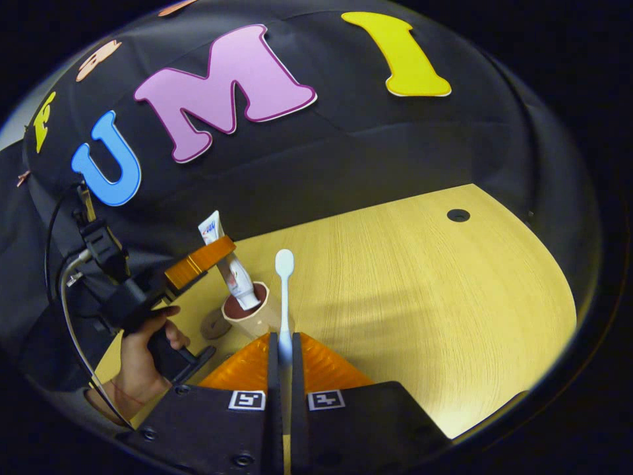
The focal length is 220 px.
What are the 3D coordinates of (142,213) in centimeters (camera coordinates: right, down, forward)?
(-55.1, -9.5, 51.2)

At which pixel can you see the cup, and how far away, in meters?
[248, 316], 0.230 meters

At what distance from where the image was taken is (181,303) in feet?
1.51

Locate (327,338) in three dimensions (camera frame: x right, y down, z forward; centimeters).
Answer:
(2.0, 15.9, 27.0)

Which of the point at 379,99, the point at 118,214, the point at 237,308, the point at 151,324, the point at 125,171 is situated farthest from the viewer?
the point at 118,214

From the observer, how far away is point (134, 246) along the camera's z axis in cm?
61.2

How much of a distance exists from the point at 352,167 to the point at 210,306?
0.47 m

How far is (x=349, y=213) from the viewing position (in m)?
0.55

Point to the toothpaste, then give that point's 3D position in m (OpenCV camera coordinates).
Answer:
(229, 267), at (-0.105, 0.042, 0.242)

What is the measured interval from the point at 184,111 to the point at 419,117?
49.7 cm

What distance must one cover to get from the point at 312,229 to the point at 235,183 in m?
0.23

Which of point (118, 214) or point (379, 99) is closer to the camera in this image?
point (379, 99)

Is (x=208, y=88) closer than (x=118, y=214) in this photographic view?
Yes

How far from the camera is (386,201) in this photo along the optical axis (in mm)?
523

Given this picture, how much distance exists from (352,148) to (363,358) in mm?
425

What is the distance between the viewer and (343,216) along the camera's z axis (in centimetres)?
55.0

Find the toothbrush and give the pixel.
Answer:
[284,290]

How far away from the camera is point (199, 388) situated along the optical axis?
0.178 ft

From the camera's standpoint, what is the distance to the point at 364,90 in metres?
0.31

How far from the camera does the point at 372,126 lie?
14.67 inches
